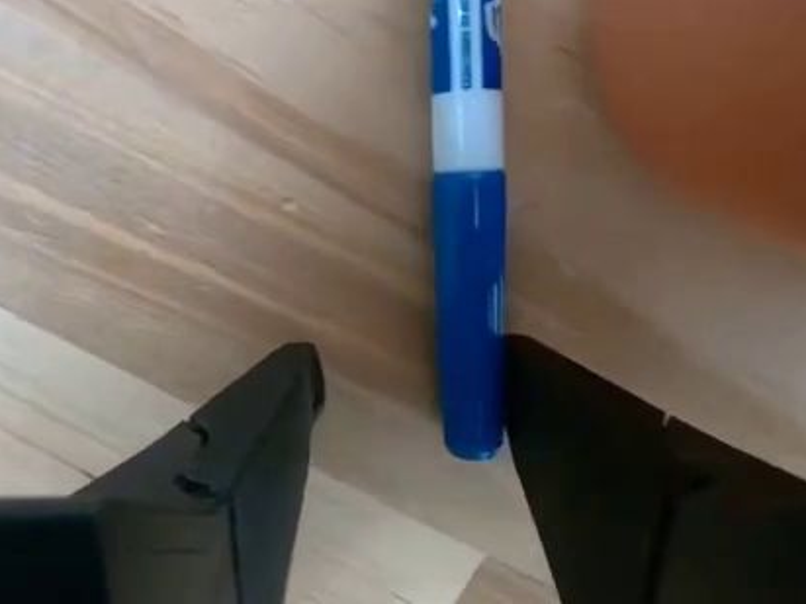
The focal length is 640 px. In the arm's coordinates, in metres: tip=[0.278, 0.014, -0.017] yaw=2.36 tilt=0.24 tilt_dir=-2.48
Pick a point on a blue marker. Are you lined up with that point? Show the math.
Blue marker: pixel (468, 194)
Going straight down, the gripper lands at: (411, 355)
Gap right in the image ≈ 0.006 m
Gap up in the image ≈ 0.028 m
Image right, in the arm's axes = (cos(yaw), sin(yaw)) = (cos(2.36), sin(2.36)) = (-0.710, 0.704)
Image up, in the arm's axes = (-sin(yaw), cos(yaw)) = (-0.704, -0.710)
Move = gap right * image right + gap up * image up = 0.006 * (-0.710, 0.704) + 0.028 * (-0.704, -0.710) = (-0.024, -0.016) m
New position = tip + move = (0.278, 0.014) + (-0.024, -0.016) = (0.254, -0.002) m
Length of the move = sqrt((-0.024)^2 + (-0.016)^2) = 0.029 m
Lined up (within 0.02 m)? 0.029 >= 0.02, so no
